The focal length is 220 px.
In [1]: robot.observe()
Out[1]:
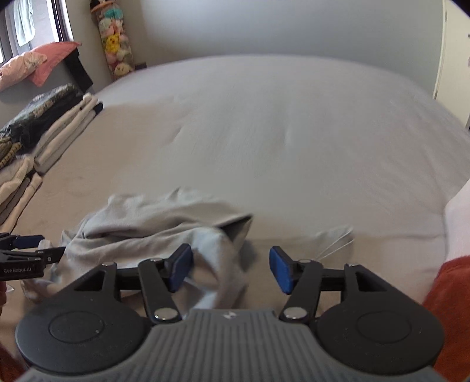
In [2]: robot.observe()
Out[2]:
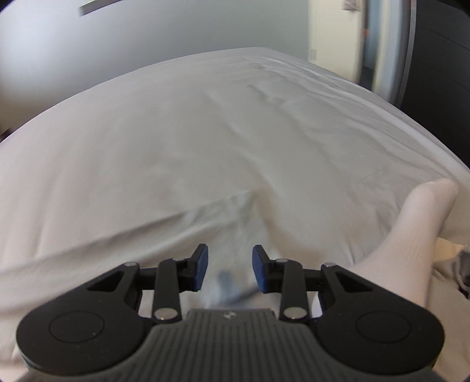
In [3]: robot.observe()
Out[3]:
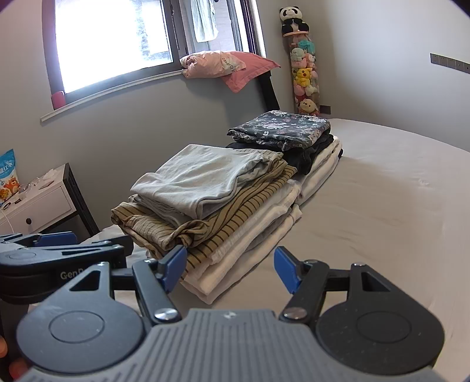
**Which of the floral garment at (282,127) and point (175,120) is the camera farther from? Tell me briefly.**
Point (175,120) is more distant.

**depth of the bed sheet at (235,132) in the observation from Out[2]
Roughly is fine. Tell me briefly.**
Approximately 0.34 m.

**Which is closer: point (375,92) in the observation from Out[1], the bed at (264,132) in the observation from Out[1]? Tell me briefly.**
Pretty sure it's the bed at (264,132) in the observation from Out[1].

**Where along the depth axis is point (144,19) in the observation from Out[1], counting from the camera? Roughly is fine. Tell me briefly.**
1.45 m.

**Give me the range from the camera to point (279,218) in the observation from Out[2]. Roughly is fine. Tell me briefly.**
Point (279,218) in the observation from Out[2] sits about 0.23 m away.

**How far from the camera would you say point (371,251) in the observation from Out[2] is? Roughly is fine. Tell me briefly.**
Maybe 0.19 m.

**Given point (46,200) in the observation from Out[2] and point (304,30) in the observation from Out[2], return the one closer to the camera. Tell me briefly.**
Point (46,200) in the observation from Out[2], I think.

